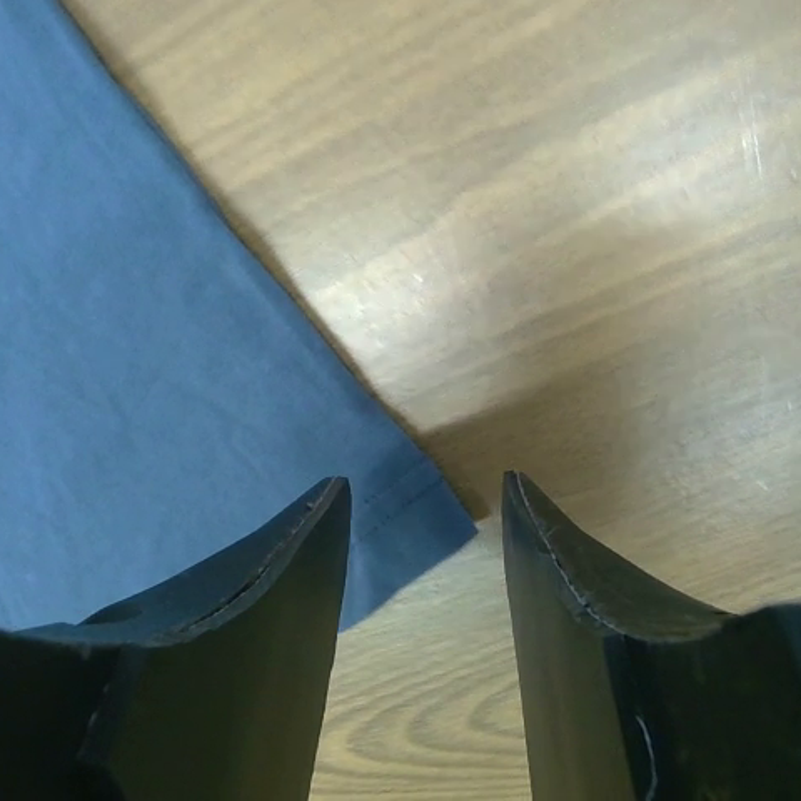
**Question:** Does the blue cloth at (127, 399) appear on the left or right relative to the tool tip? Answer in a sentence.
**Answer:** To bring the tool in line with the blue cloth at (127, 399), nudge it left.

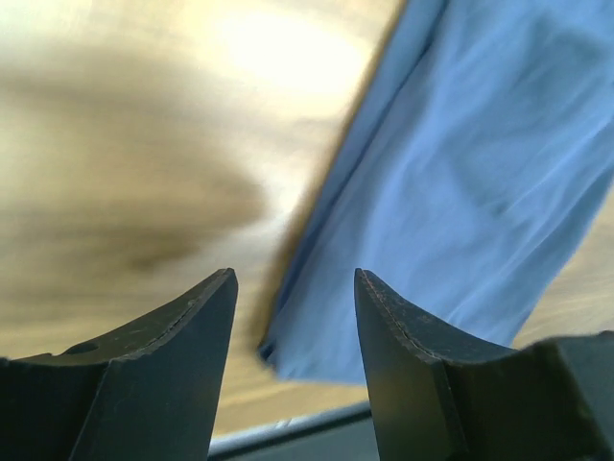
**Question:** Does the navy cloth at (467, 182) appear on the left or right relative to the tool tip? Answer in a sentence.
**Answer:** To bring the tool in line with the navy cloth at (467, 182), nudge it right.

